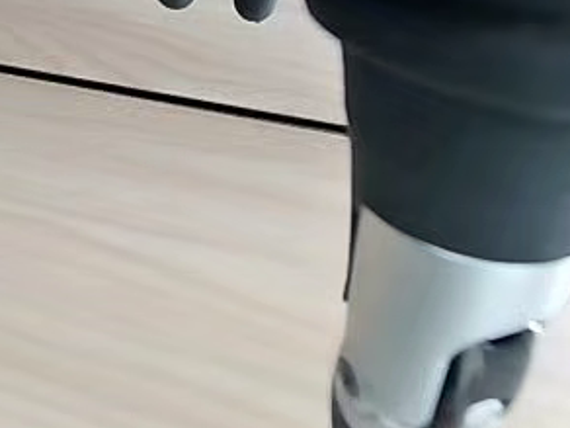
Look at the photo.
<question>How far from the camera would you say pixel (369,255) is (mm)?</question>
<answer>84 millimetres</answer>
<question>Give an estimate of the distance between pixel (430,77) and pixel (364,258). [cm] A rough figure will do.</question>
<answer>3 centimetres</answer>
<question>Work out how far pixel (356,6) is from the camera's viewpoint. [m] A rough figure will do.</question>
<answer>0.06 metres</answer>
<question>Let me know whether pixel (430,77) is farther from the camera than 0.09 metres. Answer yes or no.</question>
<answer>no</answer>
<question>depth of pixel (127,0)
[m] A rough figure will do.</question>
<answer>0.51 metres</answer>
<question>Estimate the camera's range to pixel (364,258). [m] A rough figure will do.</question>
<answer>0.09 metres</answer>
